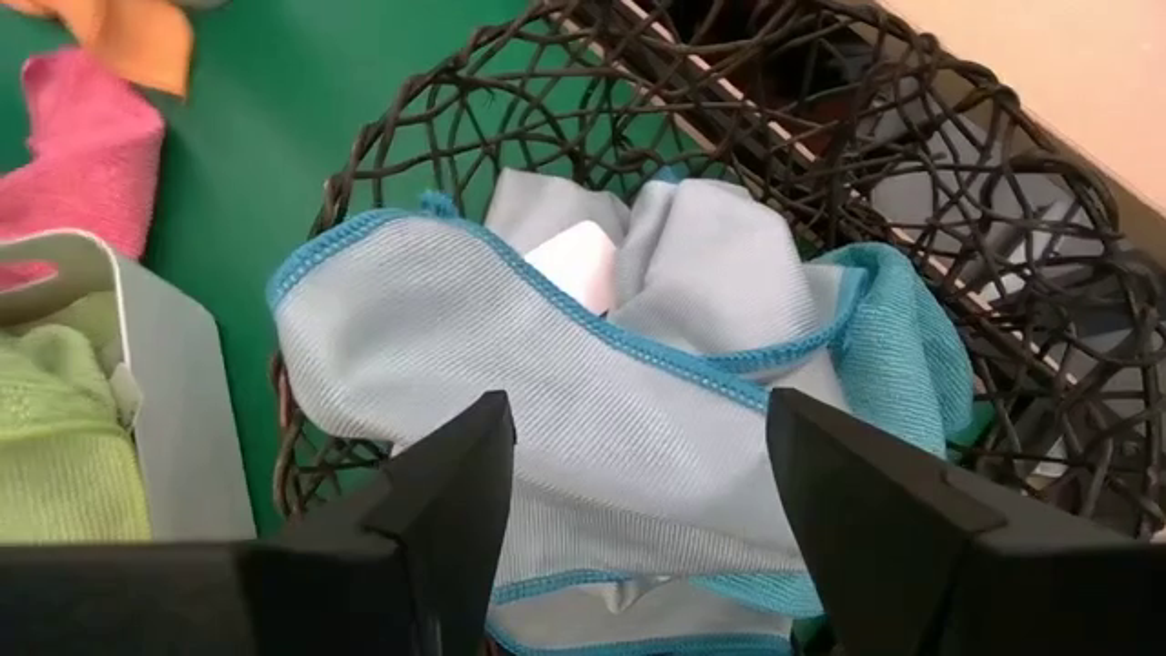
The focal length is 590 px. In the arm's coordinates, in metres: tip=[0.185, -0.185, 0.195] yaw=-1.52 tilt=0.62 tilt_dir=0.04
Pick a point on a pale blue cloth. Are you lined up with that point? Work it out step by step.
Pale blue cloth: at (602, 381)
Where the gripper would land if it went straight down: (619, 448)
Offset right in the picture ≈ -0.005 m
Offset up in the picture ≈ 0.018 m
Picture right, in the arm's axes = (cos(yaw), sin(yaw)) = (cos(-1.52), sin(-1.52)) = (0.051, -0.999)
Picture up, in the arm's axes = (-sin(yaw), cos(yaw)) = (0.999, 0.051)
Move = offset right * picture right + offset up * picture up = -0.005 * (0.051, -0.999) + 0.018 * (0.999, 0.051) = (0.018, 0.006) m
Goal = tip + move = (0.185, -0.185) + (0.018, 0.006) = (0.203, -0.179) m
Length of the move = sqrt(0.018^2 + 0.006^2) = 0.019 m
Lined up (within 0.02 m)? 0.019 < 0.02, so yes
